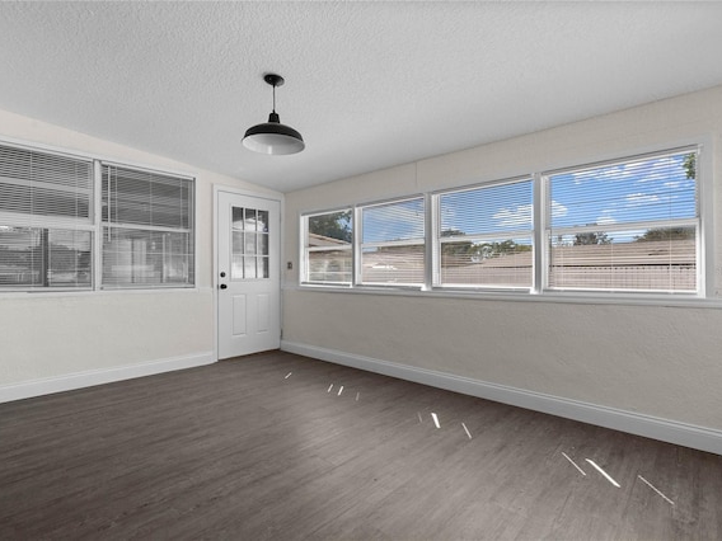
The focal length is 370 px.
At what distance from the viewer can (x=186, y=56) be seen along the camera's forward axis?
273 cm

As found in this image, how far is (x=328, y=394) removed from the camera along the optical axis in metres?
3.90

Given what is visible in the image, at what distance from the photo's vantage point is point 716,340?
271 centimetres

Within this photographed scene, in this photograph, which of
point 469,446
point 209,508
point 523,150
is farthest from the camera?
point 523,150

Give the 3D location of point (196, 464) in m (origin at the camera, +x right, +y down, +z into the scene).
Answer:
(-1.09, 1.29, 2.46)

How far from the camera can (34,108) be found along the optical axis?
3562 millimetres

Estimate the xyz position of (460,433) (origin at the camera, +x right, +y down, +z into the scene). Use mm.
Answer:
(780, 1281, 2958)

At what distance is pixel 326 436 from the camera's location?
2.91 metres

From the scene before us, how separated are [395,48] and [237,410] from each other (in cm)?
323

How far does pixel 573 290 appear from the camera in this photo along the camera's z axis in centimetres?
337

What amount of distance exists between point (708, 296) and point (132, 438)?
4.38 meters

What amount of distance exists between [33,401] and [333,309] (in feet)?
11.0

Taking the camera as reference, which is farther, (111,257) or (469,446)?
(111,257)

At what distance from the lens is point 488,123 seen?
3444 millimetres

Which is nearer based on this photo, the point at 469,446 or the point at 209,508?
the point at 209,508

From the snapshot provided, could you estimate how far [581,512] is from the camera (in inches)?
79.5

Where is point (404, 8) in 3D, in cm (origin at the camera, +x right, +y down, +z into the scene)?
(25, -153, 219)

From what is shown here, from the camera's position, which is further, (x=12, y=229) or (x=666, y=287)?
(x=12, y=229)

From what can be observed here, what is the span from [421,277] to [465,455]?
85.6 inches

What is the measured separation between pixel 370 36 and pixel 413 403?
10.1 feet

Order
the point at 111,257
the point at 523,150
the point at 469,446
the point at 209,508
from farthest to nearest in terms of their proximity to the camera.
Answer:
the point at 111,257 → the point at 523,150 → the point at 469,446 → the point at 209,508

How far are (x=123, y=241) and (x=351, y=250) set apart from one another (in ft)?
9.26

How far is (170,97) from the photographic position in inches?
130
